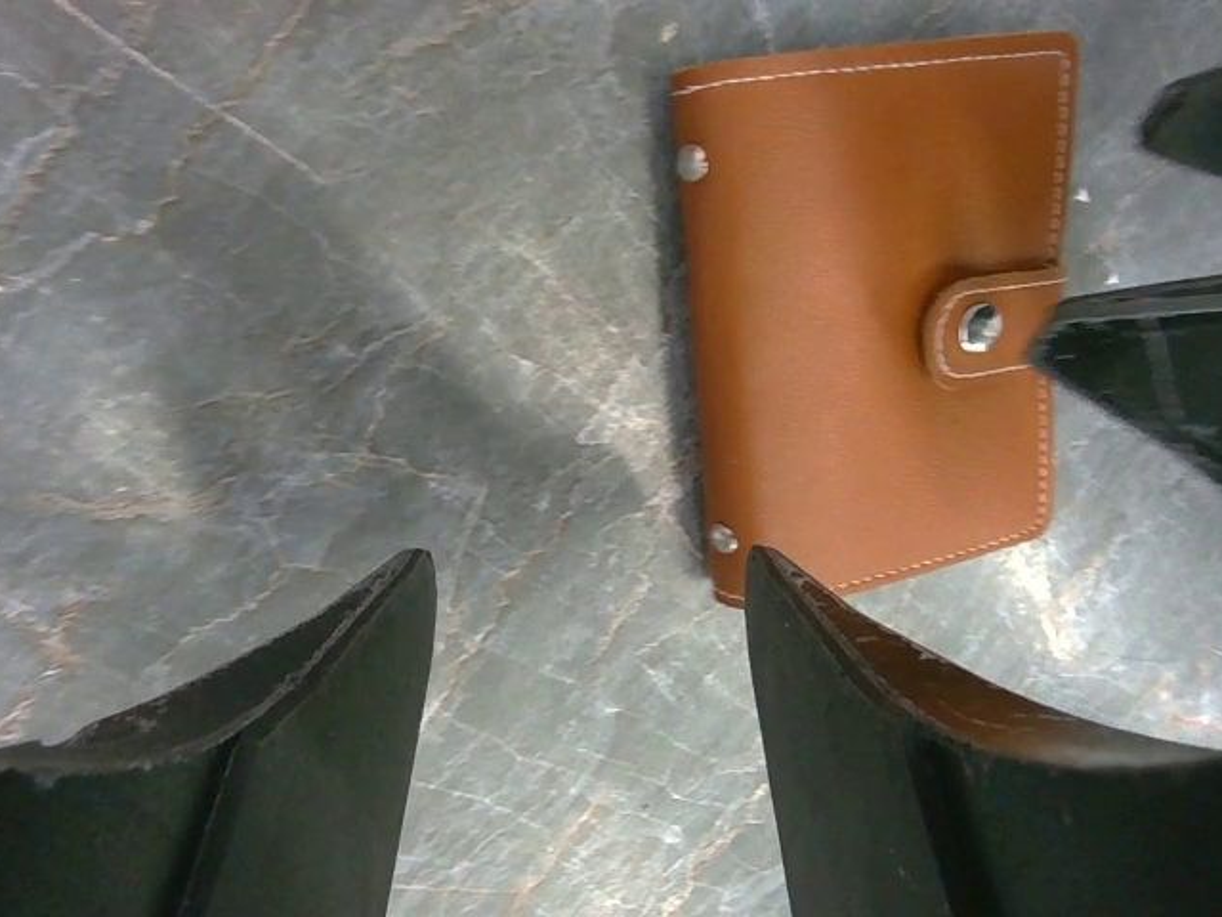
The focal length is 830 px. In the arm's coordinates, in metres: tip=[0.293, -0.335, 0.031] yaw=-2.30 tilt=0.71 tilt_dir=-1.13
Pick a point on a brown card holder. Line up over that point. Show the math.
Brown card holder: pixel (873, 157)
Where the gripper would land: (555, 530)
Offset right in the picture ≈ 0.054 m
Offset up in the picture ≈ 0.071 m
Picture right, in the arm's axes = (cos(yaw), sin(yaw)) = (cos(-2.30), sin(-2.30)) = (-0.666, -0.746)
Picture up, in the arm's axes = (-sin(yaw), cos(yaw)) = (0.746, -0.666)
Move = offset right * picture right + offset up * picture up = 0.054 * (-0.666, -0.746) + 0.071 * (0.746, -0.666) = (0.017, -0.088) m
Target = tip + move = (0.293, -0.335) + (0.017, -0.088) = (0.310, -0.423) m
Length of the move = sqrt(0.017^2 + (-0.088)^2) = 0.090 m
Lined up before the move (within 0.02 m)? 0.090 >= 0.02, so no
